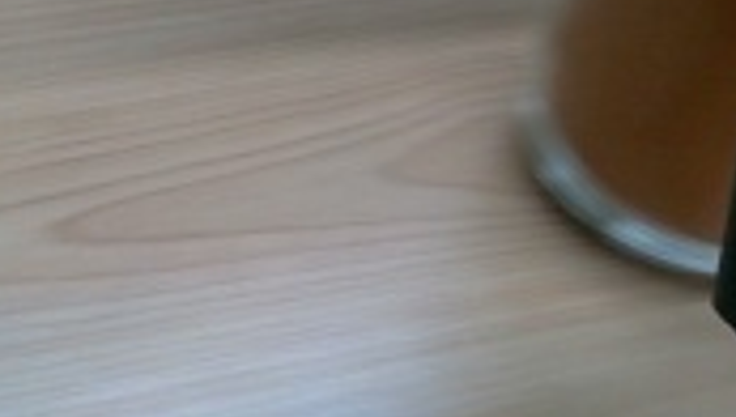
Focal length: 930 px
1. Find the distance between point (x=538, y=393) and the camera.
Looks like 16.2 cm.
2. Work out how far point (x=6, y=104) is from the camera's viewpoint.
About 18.3 cm from the camera.
3. Quick one: depth of point (x=104, y=363)?
Maybe 14.8 cm.
4. Estimate the true distance between point (x=6, y=104) and point (x=653, y=202).
Roughly 12.7 cm in a straight line.
5. Depth to point (x=653, y=202), please.
It's about 17.4 cm away.
